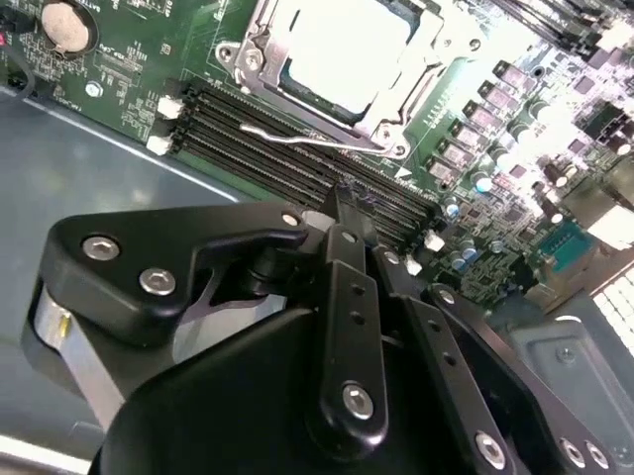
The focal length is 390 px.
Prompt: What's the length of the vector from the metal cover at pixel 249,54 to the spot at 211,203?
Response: 75 millimeters

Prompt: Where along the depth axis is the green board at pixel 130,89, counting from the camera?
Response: 189 millimeters

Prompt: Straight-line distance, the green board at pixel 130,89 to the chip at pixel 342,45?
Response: 105 millimeters

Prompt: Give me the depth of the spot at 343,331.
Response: 76 millimeters

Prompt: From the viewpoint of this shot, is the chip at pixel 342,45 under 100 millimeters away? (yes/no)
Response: no

